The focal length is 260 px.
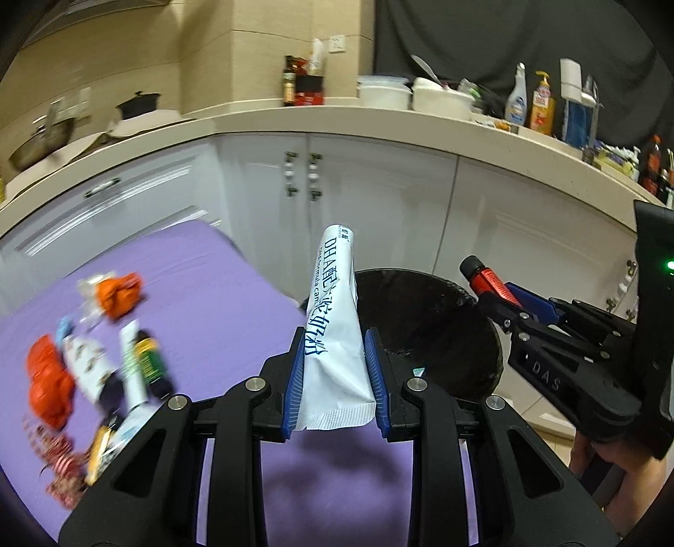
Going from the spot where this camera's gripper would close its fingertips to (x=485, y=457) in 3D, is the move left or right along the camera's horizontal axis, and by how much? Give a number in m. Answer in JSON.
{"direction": "right", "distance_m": 0.040}

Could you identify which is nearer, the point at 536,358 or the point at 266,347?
the point at 536,358

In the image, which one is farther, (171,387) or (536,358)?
(171,387)

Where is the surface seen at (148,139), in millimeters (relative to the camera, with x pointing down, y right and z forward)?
(-376, -536, 514)

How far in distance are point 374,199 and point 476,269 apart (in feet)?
1.27

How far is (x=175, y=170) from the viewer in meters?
0.65

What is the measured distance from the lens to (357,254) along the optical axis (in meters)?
0.64

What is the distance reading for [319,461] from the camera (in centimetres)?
13.0

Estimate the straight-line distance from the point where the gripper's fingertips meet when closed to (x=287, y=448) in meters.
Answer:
0.08

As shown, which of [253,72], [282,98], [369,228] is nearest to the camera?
[369,228]

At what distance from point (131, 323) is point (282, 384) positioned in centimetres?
21.6

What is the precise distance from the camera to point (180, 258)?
30.2 centimetres

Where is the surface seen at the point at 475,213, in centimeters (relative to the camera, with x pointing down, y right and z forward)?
(-10.9, 25.1, 42.5)

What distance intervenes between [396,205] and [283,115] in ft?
1.10

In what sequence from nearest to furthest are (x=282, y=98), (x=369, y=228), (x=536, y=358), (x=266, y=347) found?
(x=536, y=358), (x=266, y=347), (x=369, y=228), (x=282, y=98)

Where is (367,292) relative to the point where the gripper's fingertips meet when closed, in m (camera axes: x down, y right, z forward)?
(-0.003, 0.046, 0.286)

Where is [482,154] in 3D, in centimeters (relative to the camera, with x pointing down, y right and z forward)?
(-19.0, 23.0, 34.1)

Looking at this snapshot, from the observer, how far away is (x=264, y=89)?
832mm

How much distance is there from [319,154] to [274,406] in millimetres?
573

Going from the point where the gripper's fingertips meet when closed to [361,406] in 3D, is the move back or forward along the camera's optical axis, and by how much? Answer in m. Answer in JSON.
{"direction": "back", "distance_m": 0.044}

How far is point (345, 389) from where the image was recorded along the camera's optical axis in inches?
3.59

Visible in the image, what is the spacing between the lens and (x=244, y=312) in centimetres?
23.3

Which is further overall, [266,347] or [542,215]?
[542,215]

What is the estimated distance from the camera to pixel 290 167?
0.59 meters

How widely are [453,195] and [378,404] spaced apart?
1.479 feet

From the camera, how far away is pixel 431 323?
0.42 m

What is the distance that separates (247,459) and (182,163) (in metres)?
0.86
